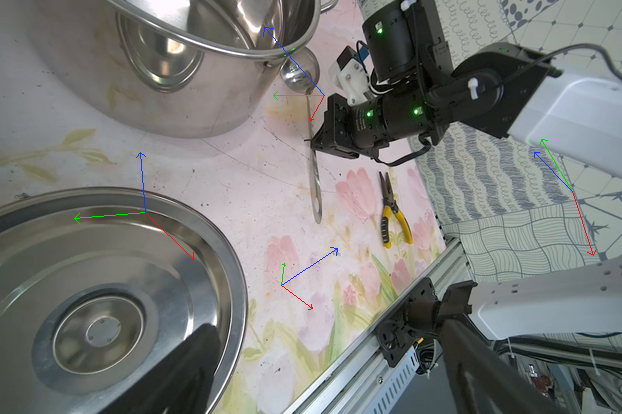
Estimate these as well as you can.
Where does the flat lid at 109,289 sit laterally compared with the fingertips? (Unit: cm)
21.2 cm left
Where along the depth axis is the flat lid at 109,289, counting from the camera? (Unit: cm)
22.4 cm
